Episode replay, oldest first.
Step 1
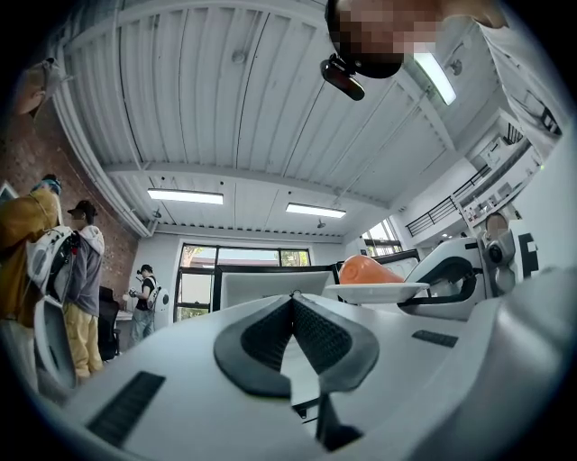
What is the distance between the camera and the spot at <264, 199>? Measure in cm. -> 255
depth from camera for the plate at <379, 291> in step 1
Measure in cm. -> 10
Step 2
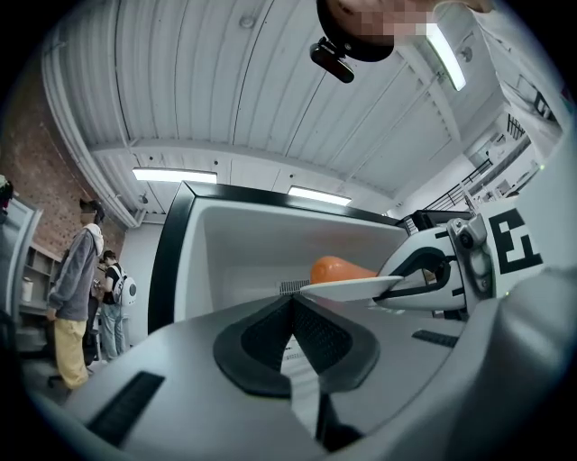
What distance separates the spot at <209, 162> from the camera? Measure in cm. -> 168
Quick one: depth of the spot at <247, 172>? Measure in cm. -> 198
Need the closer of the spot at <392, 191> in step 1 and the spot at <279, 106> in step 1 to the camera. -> spot at <279, 106> in step 1
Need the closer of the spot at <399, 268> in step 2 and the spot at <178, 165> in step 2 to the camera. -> spot at <399, 268> in step 2
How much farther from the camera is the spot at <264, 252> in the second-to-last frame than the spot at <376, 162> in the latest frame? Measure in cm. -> 182
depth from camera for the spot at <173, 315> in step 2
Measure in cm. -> 7
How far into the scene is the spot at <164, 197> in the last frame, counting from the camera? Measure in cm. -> 208
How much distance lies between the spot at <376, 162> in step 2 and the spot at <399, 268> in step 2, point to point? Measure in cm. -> 263
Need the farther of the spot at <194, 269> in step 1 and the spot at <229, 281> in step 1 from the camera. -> spot at <194, 269> in step 1
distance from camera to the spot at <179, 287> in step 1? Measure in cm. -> 273
